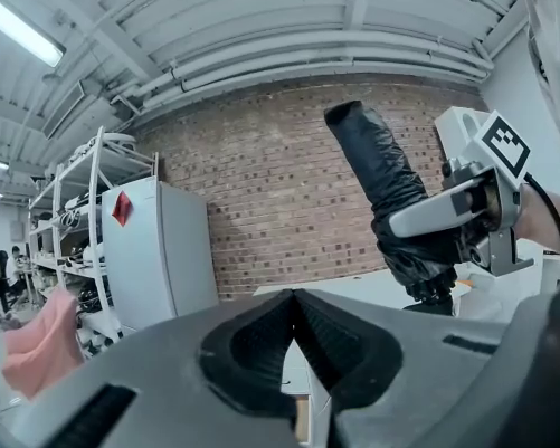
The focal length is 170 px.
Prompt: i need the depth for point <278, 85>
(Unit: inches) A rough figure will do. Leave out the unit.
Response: 50

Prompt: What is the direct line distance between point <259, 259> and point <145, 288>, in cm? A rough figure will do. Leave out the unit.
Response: 79

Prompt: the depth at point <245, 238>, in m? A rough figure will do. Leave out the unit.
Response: 1.32

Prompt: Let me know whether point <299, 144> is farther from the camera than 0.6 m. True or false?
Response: True.

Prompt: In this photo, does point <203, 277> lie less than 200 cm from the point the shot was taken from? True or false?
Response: True.

